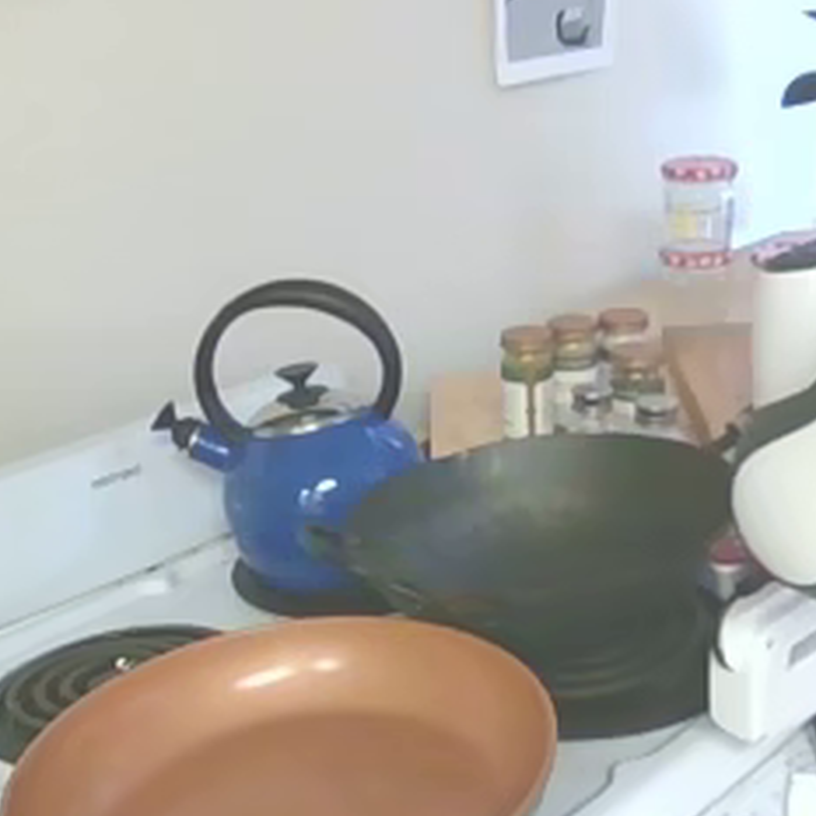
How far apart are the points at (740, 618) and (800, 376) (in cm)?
13.2
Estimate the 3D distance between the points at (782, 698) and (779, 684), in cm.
1.0
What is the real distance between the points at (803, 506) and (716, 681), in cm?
18.6
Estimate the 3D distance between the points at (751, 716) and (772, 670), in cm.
2.7
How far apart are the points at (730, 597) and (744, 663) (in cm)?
3.7
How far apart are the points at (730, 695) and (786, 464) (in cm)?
19.1
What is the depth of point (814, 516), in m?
0.583
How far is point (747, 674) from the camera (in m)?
0.722
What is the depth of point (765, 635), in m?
0.718
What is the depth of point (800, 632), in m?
0.734
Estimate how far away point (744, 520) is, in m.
0.622
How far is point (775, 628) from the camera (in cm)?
72.1
